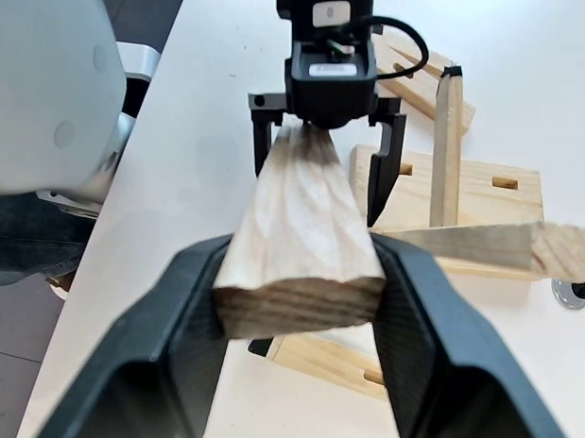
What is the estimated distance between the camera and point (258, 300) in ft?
0.230

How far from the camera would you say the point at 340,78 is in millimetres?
148

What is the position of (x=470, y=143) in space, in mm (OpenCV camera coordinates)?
(233, -99, 381)

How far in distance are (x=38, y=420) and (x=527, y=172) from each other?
0.581m

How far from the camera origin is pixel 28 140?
0.626ft

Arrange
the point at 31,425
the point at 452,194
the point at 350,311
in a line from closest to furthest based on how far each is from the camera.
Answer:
the point at 350,311 < the point at 452,194 < the point at 31,425

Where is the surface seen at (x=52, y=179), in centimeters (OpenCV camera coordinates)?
(-18.6, -3.0, 22.5)

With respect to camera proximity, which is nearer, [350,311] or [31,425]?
[350,311]

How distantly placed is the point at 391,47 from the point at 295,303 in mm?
417

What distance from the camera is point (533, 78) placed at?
423 mm

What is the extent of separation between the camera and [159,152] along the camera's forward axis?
1.075 ft

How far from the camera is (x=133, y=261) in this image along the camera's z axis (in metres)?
0.296

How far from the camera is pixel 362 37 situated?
165 millimetres

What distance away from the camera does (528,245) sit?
101 millimetres

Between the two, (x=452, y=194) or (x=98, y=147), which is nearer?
(x=452, y=194)

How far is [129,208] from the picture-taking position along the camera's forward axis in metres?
0.309

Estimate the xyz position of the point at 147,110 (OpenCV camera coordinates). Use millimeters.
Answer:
(-166, -124, 338)

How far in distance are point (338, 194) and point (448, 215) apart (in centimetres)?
12.6

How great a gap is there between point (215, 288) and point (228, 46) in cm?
38.6

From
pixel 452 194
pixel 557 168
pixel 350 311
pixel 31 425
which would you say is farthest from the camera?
pixel 557 168

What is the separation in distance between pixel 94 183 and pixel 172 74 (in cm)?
15.7

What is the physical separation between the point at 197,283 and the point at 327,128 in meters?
0.142

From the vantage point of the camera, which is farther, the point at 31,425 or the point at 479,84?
the point at 479,84
